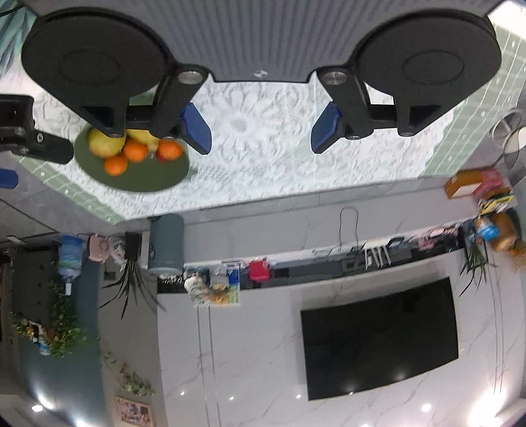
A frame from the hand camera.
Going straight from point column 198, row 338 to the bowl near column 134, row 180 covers 5.6 ft.
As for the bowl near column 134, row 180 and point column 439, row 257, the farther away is point column 439, row 257.
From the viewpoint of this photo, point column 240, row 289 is 6.0 ft away.
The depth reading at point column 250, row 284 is 6.1 ft.
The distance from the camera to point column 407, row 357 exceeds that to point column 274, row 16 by 4.1 ft.
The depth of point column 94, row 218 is 5.2 ft.
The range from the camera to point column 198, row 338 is 5.6 ft.
